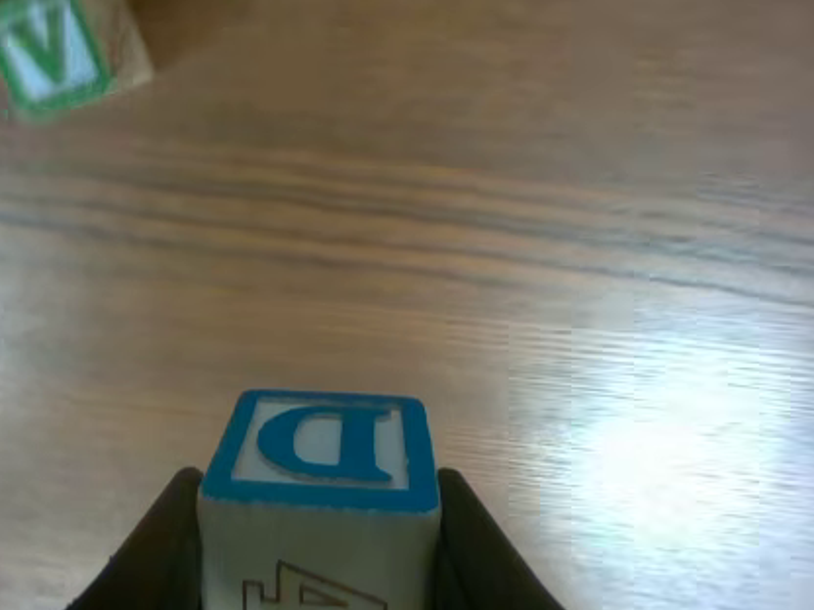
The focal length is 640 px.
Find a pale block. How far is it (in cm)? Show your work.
Position in the image: (317, 495)
Endpoints: (198, 508), (439, 508)
Size in the image = 439 - 198 = 241 px
Actual size: about 3.0 cm
Depth = focal length * actual size / size in the image = 640 * 3.0 / 241 = 8.0 cm
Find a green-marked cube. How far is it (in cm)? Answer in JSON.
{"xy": [61, 38], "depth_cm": 16.4}
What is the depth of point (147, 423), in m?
0.25
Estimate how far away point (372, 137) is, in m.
0.20
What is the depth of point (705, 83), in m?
0.18
